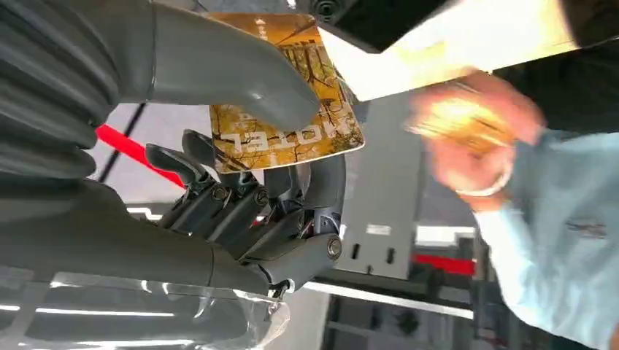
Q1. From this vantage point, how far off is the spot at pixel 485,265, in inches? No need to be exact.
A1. 40 inches.

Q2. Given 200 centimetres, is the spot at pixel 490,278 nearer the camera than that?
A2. Yep.

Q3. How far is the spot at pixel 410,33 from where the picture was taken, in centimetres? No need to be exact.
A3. 42 centimetres.

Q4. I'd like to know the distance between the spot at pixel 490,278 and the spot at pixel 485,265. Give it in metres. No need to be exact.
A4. 0.04 metres.

